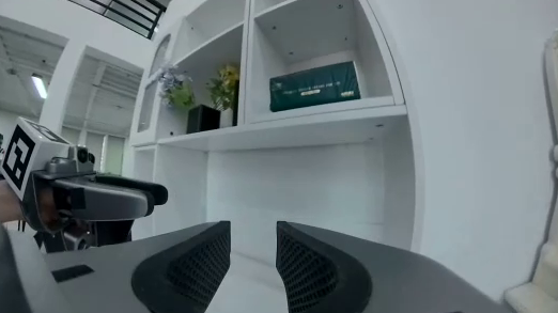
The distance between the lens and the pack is 26.4 cm.
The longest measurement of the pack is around 15.6 cm.
